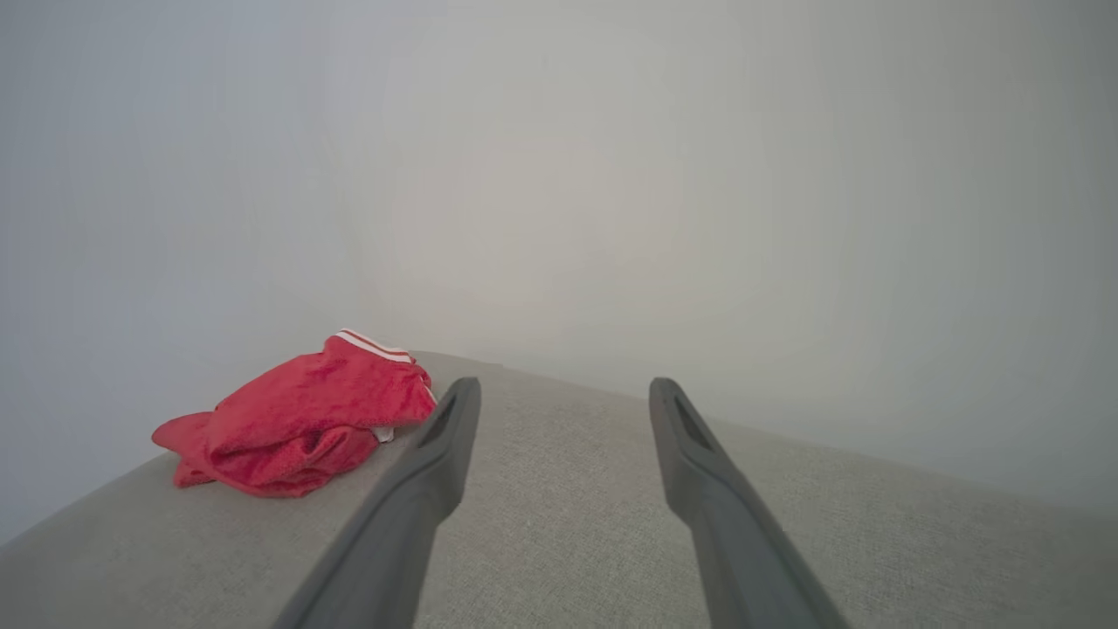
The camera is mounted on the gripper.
the garment how wide
Answer in inches.

4.0 in

How long is the garment please (inches)?

8.7 in

So how far away from us is the garment in this picture (inches)?

12.8 in

